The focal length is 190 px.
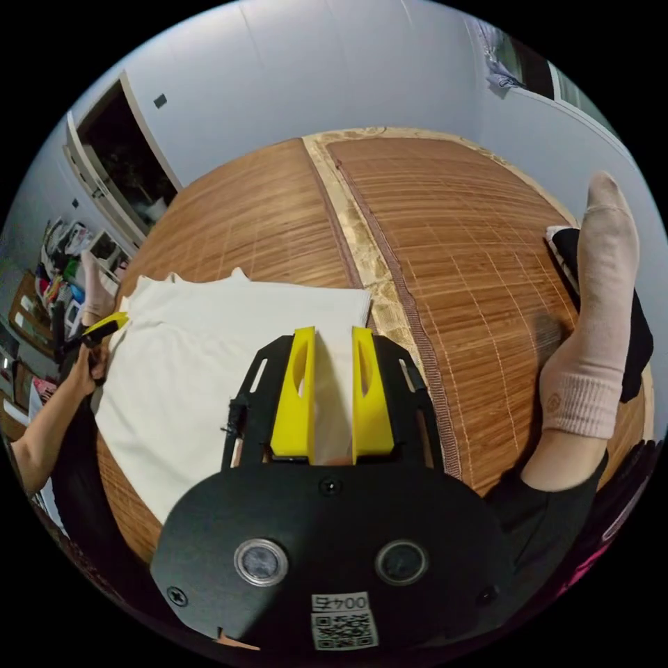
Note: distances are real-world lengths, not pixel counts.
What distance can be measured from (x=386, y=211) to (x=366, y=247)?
0.402 feet

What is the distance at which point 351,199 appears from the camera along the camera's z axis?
384 millimetres

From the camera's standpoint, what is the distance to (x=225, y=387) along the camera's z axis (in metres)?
0.22

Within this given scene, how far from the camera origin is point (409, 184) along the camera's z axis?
0.39 meters

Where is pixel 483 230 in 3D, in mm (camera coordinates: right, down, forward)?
(304, -219, 291)

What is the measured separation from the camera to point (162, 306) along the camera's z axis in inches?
12.34

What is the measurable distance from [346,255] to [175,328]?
1.066ft

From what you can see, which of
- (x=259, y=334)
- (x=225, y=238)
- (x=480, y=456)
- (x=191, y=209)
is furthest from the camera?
(x=191, y=209)

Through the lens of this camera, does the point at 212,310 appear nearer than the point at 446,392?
No

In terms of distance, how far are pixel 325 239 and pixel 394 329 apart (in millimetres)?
214

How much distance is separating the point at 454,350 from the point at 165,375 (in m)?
0.42

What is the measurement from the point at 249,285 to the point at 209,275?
5.89 inches

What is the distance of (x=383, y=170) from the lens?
44.6 cm

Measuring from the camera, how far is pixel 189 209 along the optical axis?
2.054 feet

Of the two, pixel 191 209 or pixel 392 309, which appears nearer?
pixel 392 309

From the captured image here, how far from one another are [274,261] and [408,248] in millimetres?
235

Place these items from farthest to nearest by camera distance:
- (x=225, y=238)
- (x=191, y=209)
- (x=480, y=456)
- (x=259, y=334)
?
1. (x=191, y=209)
2. (x=225, y=238)
3. (x=259, y=334)
4. (x=480, y=456)

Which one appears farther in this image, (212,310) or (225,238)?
(225,238)

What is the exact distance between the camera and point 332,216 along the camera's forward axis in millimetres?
362

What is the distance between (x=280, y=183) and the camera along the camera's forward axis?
50.3cm

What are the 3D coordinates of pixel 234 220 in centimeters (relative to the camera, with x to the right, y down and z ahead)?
(-28.2, -32.4, 43.9)

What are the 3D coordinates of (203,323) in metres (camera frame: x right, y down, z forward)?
(-0.216, -0.024, 0.275)

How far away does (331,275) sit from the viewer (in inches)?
11.47
